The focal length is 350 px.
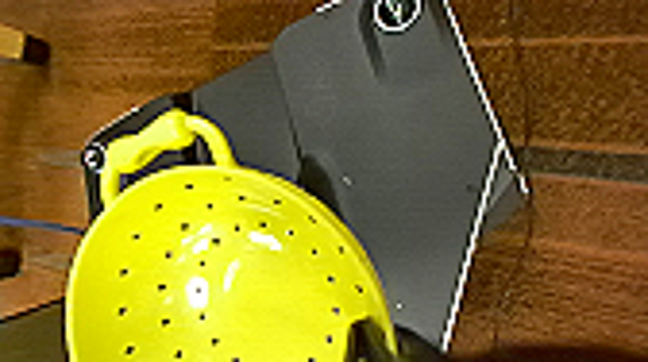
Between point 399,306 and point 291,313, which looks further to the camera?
point 399,306

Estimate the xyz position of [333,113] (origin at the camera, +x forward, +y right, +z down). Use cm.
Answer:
(43.6, 1.3, -8.5)

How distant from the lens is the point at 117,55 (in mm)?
955

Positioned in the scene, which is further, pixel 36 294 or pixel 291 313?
pixel 36 294

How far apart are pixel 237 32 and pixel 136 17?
1.062 feet

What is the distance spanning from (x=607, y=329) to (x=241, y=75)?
0.72 metres

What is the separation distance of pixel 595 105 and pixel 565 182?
134 mm

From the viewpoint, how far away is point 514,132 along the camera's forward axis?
0.61m

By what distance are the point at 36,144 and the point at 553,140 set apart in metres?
1.37

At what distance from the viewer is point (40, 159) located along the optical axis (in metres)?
1.07

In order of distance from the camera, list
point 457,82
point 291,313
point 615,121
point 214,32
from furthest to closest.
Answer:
point 214,32, point 615,121, point 457,82, point 291,313

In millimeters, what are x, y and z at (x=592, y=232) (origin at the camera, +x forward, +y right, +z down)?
(576, 445, 87)

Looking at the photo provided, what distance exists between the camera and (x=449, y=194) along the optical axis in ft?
1.24

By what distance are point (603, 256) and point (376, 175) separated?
449 mm

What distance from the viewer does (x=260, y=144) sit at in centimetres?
49.4

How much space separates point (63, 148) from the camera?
3.407 feet

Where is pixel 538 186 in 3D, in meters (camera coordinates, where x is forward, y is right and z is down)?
(0.600, 0.370, 0.010)

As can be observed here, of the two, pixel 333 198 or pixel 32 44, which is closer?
pixel 333 198

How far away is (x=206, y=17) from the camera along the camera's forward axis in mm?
852

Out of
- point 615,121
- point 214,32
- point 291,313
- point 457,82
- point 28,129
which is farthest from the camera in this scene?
point 28,129

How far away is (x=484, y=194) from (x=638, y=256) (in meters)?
0.40

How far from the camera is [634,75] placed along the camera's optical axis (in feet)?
1.81

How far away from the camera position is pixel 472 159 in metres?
0.37
